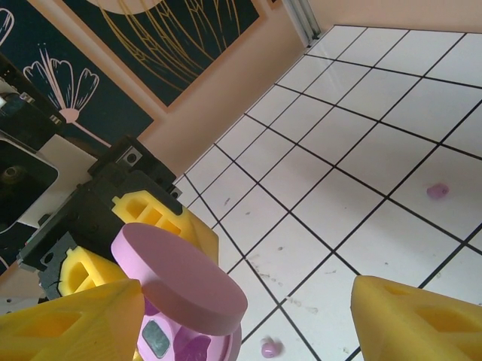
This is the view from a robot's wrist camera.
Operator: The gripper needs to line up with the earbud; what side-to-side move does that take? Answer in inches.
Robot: right 1.3 inches
